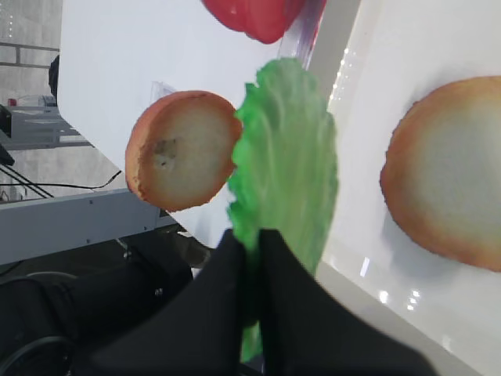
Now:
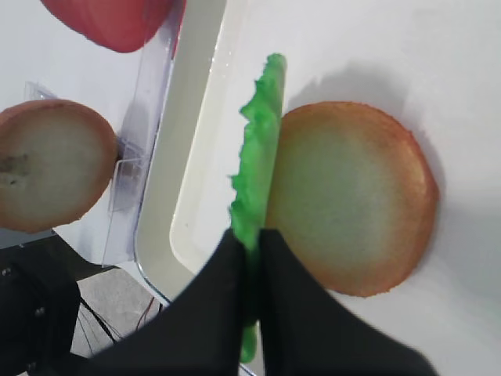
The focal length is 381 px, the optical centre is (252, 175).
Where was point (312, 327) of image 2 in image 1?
on the gripper
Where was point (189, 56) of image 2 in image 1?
[325, 44]
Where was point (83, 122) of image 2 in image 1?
[219, 112]
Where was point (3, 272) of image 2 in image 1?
[124, 255]
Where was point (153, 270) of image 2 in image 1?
hidden
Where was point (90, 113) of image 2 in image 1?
[224, 103]
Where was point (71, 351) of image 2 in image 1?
hidden
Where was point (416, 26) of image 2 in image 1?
out of view
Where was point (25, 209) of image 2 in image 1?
[170, 189]
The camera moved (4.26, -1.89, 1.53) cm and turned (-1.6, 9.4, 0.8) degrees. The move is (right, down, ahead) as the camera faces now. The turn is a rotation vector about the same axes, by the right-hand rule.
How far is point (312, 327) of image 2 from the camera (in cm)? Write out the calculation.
Match in image 1: it moves with the camera, so can't triangulate
Depth by eye: about 6.7 cm
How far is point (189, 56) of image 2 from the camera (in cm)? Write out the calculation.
Match in image 1: (325, 44)
Lens distortion: small
With the camera's turn undone = (325, 44) rotated by (1.6, -9.4, -0.8) degrees = (260, 34)
Shift in x = 260 - 189 = 71 px
Pixels from centre = 260 - 252 = 8 px
Depth = (focal length * move right - pixels from centre * move ahead) / shift = (381 * 4.26 - 8 * 1.53) / 71 = (1623.06 - 12.24) / 71 = 1610.82 / 71 = 22.7 cm
